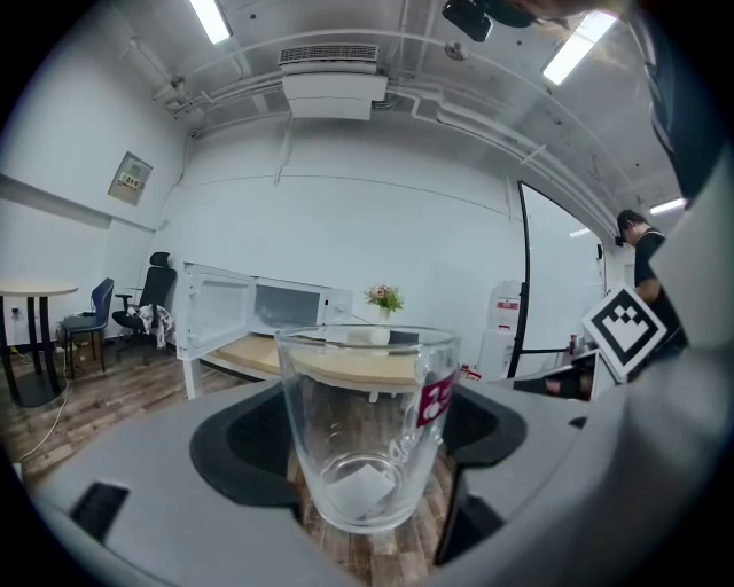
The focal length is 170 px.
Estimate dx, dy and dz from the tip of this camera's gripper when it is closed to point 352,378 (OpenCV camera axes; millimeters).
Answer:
(-12, -26, -58)

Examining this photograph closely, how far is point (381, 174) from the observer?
63.31 inches

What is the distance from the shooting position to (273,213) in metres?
1.54

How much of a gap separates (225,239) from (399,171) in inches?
79.06

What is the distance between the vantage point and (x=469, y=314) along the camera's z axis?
1.56 m

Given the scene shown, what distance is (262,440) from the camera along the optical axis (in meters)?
0.05

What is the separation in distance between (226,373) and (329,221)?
1.94 m

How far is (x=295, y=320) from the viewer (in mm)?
750

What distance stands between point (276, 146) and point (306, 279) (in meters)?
1.76

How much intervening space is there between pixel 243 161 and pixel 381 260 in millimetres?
2142

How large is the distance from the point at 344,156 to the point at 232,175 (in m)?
1.40

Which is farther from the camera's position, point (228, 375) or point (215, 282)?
point (228, 375)

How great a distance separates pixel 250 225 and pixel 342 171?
111.2 centimetres

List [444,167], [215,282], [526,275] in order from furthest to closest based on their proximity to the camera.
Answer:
[444,167]
[526,275]
[215,282]

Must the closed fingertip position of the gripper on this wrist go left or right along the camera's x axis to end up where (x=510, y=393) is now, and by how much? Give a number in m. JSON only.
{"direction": "right", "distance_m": 0.048}

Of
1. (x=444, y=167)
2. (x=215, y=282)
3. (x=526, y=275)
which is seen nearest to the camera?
(x=215, y=282)

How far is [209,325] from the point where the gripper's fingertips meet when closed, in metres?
0.55

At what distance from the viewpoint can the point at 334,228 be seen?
1.56 metres

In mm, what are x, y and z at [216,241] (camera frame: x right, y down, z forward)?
(-1644, -574, 1501)

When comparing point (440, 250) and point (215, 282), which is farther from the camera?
point (440, 250)

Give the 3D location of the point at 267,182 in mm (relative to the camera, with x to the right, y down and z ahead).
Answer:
(-1086, -1222, 1562)

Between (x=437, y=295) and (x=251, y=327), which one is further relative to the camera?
(x=437, y=295)

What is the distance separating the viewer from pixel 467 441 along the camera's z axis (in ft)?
0.18

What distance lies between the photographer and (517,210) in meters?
1.65

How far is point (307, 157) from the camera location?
1.60 m

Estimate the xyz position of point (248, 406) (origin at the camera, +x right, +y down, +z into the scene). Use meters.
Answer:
(-0.044, 0.043, 0.051)

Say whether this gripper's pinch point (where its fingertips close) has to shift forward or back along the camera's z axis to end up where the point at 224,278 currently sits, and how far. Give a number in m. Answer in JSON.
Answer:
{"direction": "forward", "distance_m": 0.343}
